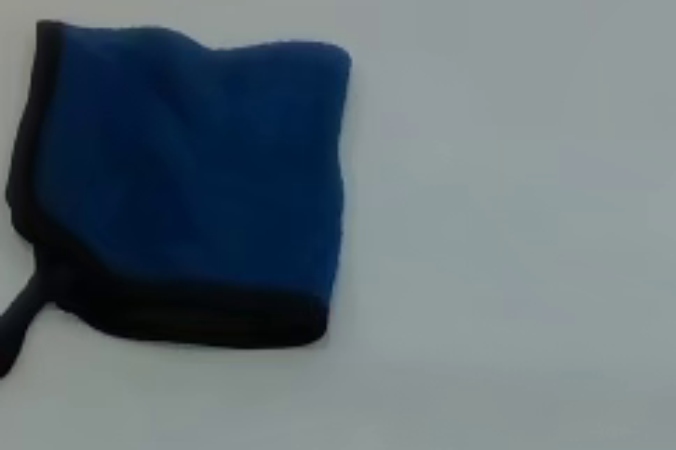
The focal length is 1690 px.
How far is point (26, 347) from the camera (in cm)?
53.7
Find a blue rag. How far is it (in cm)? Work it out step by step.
Pixel: (180, 194)
Endpoints: (7, 202), (341, 225)
Apparent size = √((341 − 7)² + (225 − 202)²) = 335 px
True size ≈ 11.0 cm
Distance = focal length × true size ÷ apparent size = 1690 × 11.0 ÷ 335 = 55.5 cm
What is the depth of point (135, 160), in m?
0.560
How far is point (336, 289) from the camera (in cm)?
55.1
